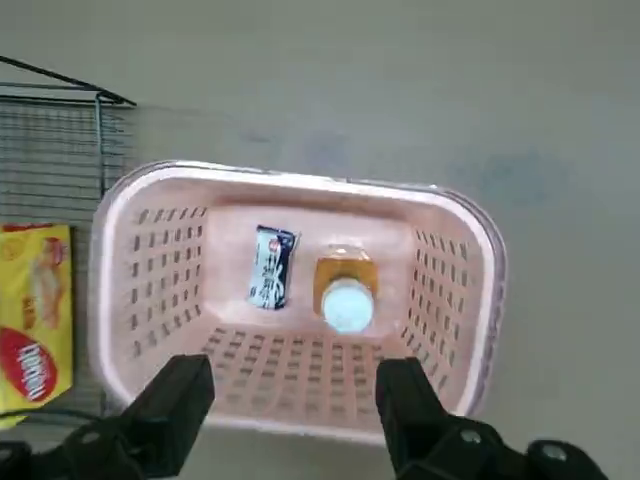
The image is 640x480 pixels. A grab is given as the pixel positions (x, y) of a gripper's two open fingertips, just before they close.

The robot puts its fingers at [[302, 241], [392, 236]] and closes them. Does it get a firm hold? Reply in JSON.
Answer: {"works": false, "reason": "misses"}

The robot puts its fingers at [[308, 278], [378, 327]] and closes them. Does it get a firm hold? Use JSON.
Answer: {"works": true}

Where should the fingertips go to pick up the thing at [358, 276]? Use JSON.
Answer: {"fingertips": [[310, 300], [383, 291]]}

